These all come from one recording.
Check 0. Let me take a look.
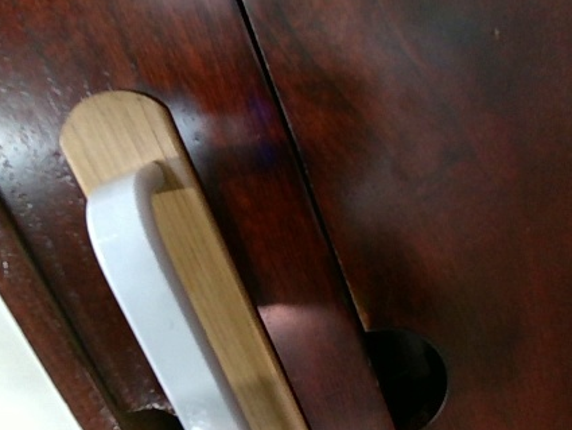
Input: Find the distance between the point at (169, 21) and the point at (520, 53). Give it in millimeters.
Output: 90
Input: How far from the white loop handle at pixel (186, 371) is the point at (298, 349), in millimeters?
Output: 43
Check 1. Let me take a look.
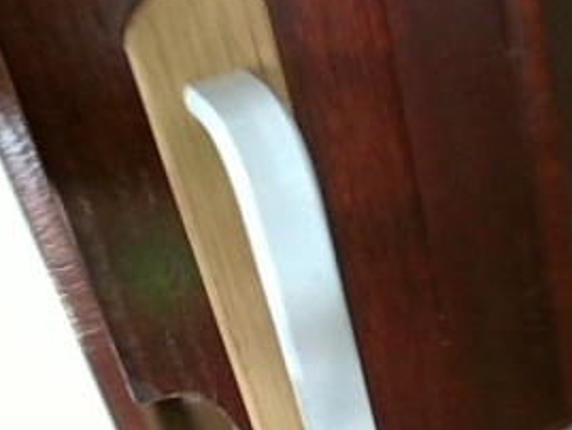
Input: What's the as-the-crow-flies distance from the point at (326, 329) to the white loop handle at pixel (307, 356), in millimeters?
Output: 7
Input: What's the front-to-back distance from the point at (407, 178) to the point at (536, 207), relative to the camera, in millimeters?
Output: 163
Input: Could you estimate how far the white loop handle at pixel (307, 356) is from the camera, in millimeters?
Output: 167
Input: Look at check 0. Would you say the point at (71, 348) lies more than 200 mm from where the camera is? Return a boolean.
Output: false
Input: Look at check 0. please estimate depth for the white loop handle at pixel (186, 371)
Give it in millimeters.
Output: 123
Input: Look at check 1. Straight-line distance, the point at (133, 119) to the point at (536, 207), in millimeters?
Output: 234
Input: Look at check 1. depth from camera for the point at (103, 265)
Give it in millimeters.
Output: 181
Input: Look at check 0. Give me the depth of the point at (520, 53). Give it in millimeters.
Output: 135
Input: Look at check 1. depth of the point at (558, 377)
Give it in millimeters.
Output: 397
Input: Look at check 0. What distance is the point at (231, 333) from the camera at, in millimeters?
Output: 148
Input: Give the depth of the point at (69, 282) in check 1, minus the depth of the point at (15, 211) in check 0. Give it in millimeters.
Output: 30
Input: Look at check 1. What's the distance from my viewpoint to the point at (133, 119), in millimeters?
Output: 170
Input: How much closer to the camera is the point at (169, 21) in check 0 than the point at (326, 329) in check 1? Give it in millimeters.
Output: 31
